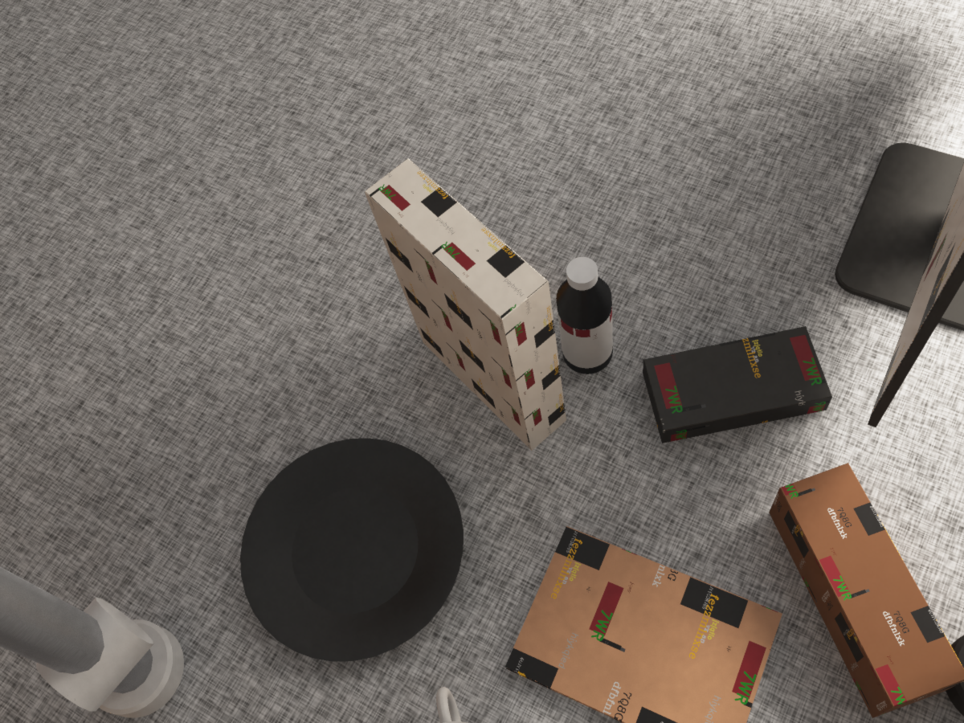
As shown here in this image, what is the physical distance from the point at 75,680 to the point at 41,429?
0.372 meters

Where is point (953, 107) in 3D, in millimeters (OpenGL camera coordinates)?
(570, 307, -1155)

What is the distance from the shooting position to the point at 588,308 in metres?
0.941

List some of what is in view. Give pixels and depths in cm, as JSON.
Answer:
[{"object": "bottle", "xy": [585, 317], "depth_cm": 94.9}, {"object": "box", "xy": [864, 591], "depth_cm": 84.2}]

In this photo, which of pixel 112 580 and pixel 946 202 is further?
pixel 946 202

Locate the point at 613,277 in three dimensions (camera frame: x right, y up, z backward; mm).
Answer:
(152, 97, -1108)

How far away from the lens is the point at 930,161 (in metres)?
1.112

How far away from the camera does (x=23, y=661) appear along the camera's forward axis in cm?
99.0

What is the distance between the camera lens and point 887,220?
108.4 cm

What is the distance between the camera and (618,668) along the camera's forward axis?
2.953ft

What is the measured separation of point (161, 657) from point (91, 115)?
0.786m

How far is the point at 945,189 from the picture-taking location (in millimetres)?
1093

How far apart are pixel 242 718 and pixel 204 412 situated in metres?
0.343

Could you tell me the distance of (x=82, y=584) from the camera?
102.1 cm

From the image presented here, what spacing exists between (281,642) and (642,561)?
365mm

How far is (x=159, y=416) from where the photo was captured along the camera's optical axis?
1.103 meters

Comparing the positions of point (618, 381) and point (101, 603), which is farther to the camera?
point (618, 381)

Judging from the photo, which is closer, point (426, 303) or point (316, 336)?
point (426, 303)
